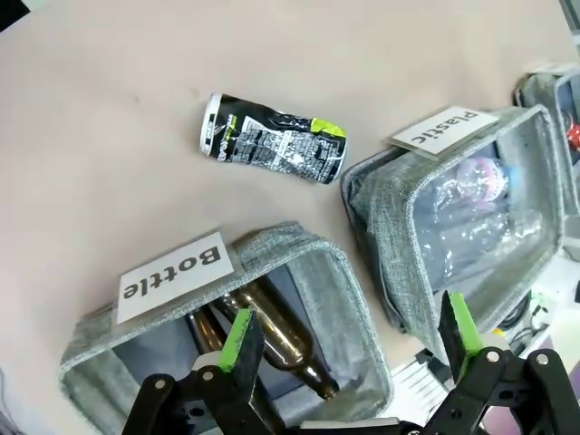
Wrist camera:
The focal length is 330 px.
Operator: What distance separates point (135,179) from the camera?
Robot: Roughly 28.8 centimeters.
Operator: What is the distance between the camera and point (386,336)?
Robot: Roughly 39.6 centimeters.
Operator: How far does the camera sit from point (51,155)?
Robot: Roughly 25.9 centimeters.
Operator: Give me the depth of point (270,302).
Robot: Roughly 28.8 centimeters.
